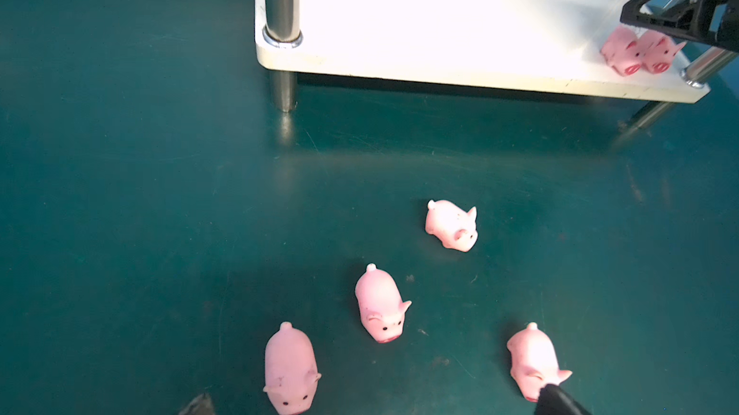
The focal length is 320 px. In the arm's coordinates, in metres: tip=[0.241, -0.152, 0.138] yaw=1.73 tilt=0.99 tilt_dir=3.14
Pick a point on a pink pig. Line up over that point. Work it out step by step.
Pink pig: pixel (291, 375)
Where the gripper would land: (321, 407)
Gap right in the image: about -0.021 m
Gap up in the image: about 0.015 m
Image right, in the arm's axes = (cos(yaw), sin(yaw)) = (cos(1.73), sin(1.73)) = (-0.159, 0.987)
Image up, in the arm's axes = (-sin(yaw), cos(yaw)) = (-0.987, -0.159)
Move = gap right * image right + gap up * image up = -0.021 * (-0.159, 0.987) + 0.015 * (-0.987, -0.159) = (-0.011, -0.023) m
New position = tip + move = (0.241, -0.152) + (-0.011, -0.023) = (0.230, -0.175) m
Distance to move = sqrt((-0.011)^2 + (-0.023)^2) = 0.025 m
Already lined up (within 0.02 m)? 0.025 >= 0.02, so no
